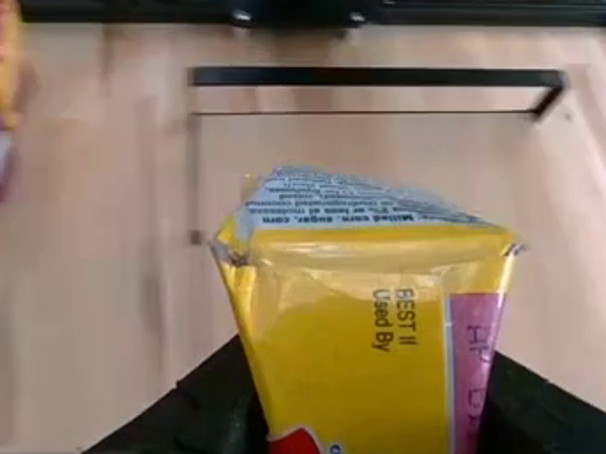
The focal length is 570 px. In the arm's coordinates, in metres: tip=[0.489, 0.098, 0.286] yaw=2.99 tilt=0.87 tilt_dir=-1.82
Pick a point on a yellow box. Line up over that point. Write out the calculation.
Yellow box: at (366, 343)
Going straight down, the gripper lands at: (354, 335)
Offset right in the picture ≈ -0.006 m, after correcting for the viewing angle (in raw pixels, the point is right of the landing spot)
Offset up in the picture ≈ -0.014 m
Picture right, in the arm's axes = (cos(yaw), sin(yaw)) = (cos(2.99), sin(2.99)) = (-0.989, 0.151)
Picture up, in the arm's axes = (-sin(yaw), cos(yaw)) = (-0.151, -0.989)
Move = offset right * picture right + offset up * picture up = -0.006 * (-0.989, 0.151) + (-0.014) * (-0.151, -0.989) = (0.008, 0.013) m
Target = tip + move = (0.489, 0.098) + (0.008, 0.013) = (0.497, 0.111) m
Length of the move = sqrt(0.008^2 + 0.013^2) = 0.015 m
Lined up before moving (within 0.02 m)? 0.015 < 0.02, so yes
